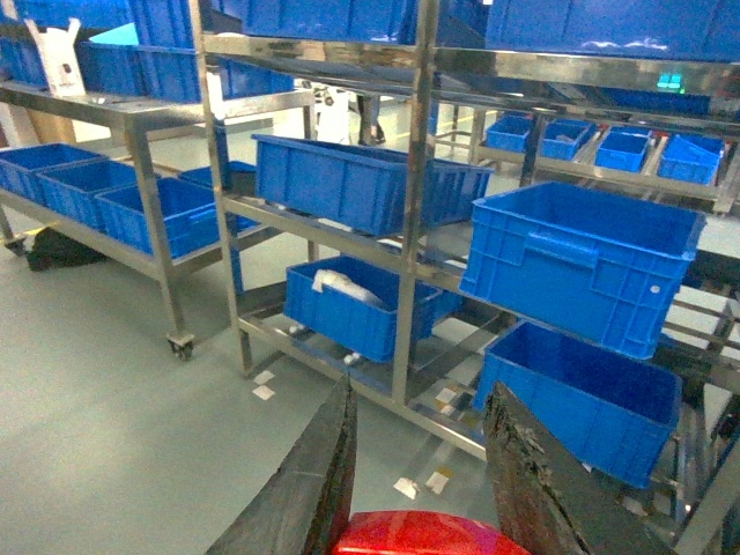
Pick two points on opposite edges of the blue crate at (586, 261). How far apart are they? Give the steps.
True size: about 30.6 cm
Edge pixels: (475, 230), (678, 288)
Size in the image = sqrt((678 - 475)^2 + (288 - 230)^2) = 211 px
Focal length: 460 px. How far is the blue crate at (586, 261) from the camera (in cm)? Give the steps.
Depth = focal length * true size / size in the image = 460 * 30.6 / 211 = 66.7 cm
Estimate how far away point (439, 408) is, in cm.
156.2
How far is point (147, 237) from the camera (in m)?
1.617
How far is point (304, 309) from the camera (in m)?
1.480
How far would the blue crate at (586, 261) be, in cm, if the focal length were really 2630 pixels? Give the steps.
Depth = focal length * true size / size in the image = 2630 * 30.6 / 211 = 381.4 cm
